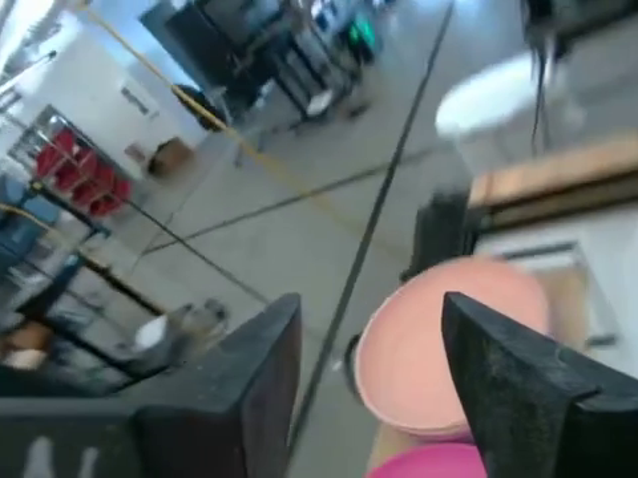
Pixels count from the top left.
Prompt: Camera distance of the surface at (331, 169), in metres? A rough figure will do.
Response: 3.18

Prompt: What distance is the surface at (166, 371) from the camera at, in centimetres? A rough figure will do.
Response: 254

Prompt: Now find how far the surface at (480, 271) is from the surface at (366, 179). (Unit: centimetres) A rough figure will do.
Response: 237

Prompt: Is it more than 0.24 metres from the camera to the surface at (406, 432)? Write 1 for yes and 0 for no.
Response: 1

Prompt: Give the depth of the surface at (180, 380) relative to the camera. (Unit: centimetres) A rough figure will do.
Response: 6

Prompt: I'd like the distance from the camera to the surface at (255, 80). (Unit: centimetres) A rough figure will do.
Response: 395

